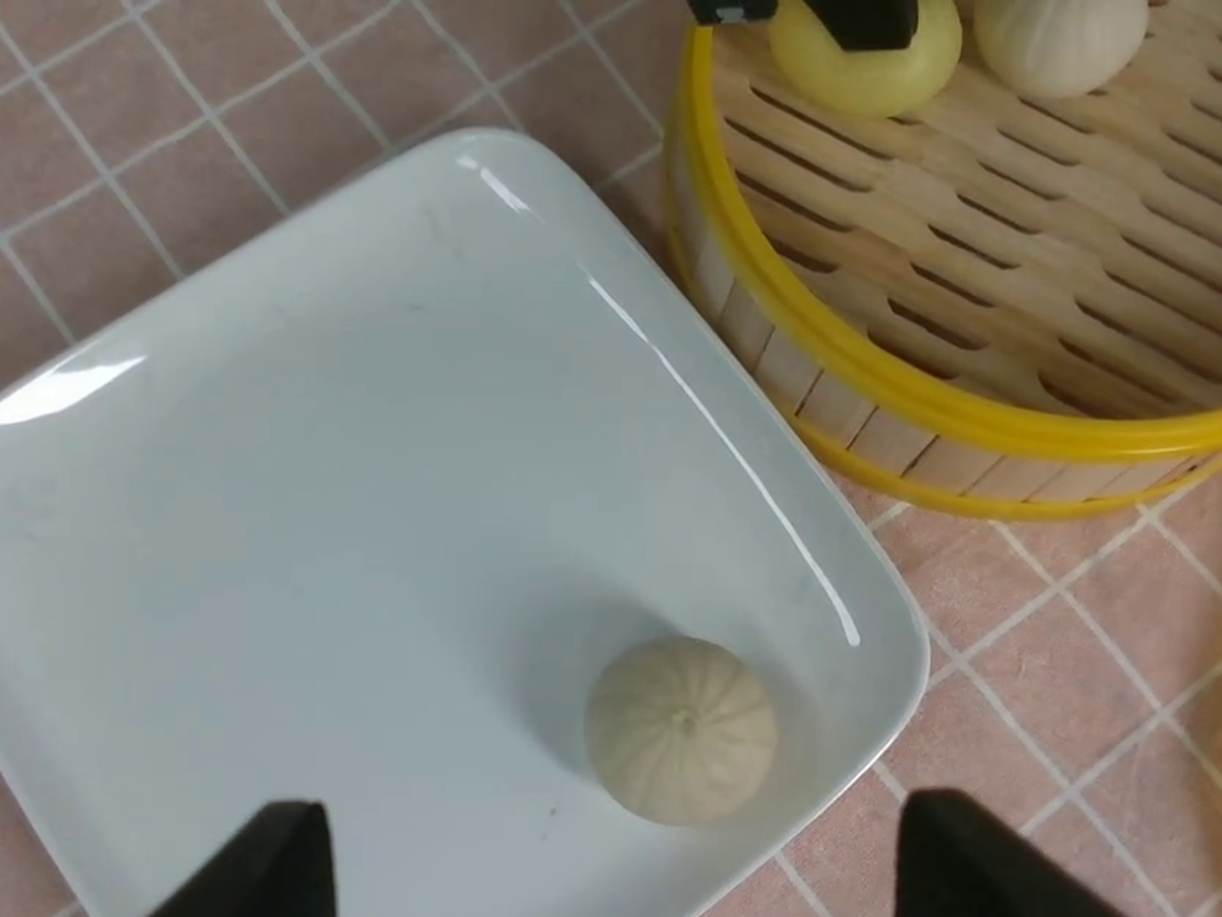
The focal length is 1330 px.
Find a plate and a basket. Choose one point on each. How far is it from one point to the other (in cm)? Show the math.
Plate: pixel (296, 544), depth ~ 41.3 cm
Basket: pixel (1038, 295), depth ~ 41.6 cm
Difference across the image ~ 24.4 cm
Depth difference = 41.6 - 41.3 = 0.3 cm
Distance = sqrt(difference across the image**2 + depth difference**2) = sqrt(24.4**2 + 0.3**2) = 24.4 cm
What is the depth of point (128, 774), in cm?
39.2
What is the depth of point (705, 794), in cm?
36.0
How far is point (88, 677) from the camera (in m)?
0.399
